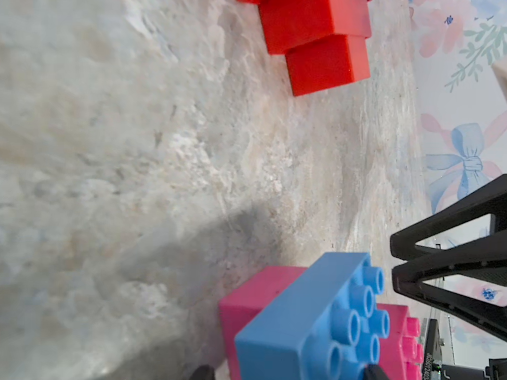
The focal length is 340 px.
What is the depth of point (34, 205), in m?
0.066
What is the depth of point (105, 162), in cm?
8.0
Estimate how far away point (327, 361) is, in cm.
8.3
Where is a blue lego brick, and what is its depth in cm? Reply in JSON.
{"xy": [308, 346], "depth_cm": 8.1}
